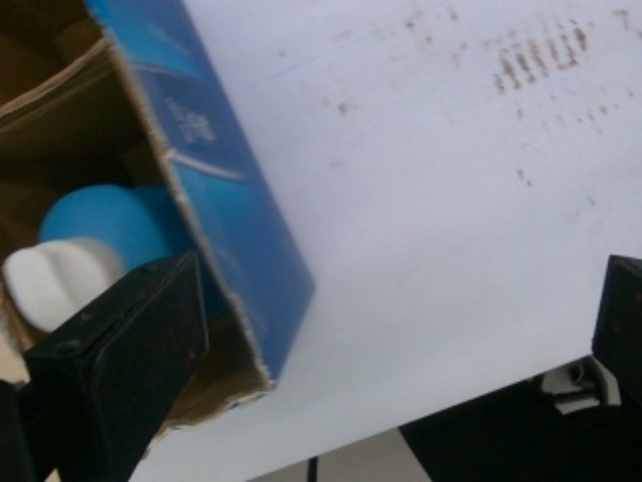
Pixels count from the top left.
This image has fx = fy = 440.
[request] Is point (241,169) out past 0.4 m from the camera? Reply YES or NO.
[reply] NO
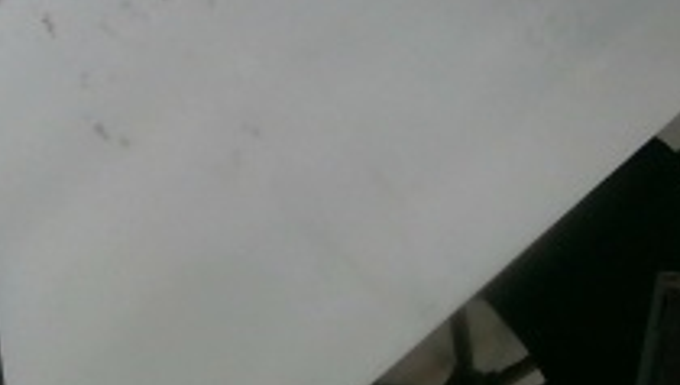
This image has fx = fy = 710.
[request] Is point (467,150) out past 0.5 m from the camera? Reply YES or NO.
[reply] NO
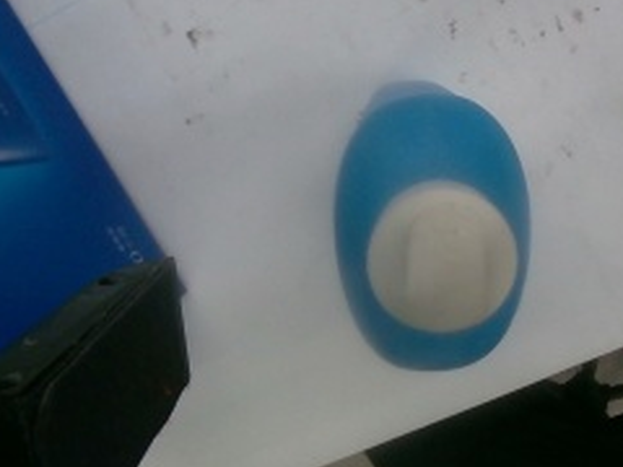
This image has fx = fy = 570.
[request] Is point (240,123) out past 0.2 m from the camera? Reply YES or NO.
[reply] YES
